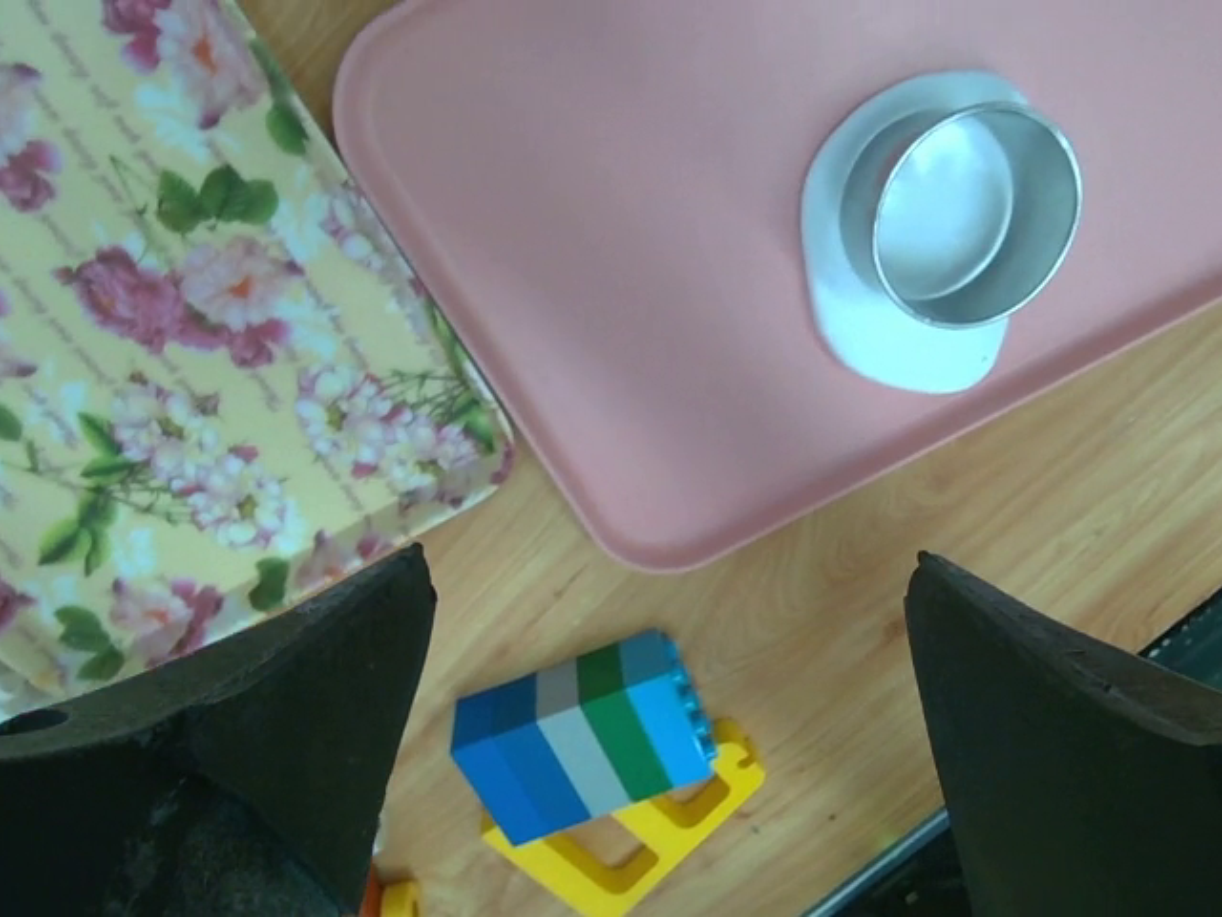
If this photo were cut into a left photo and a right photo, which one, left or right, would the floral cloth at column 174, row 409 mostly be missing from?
Right.
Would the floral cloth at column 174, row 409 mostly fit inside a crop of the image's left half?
Yes.
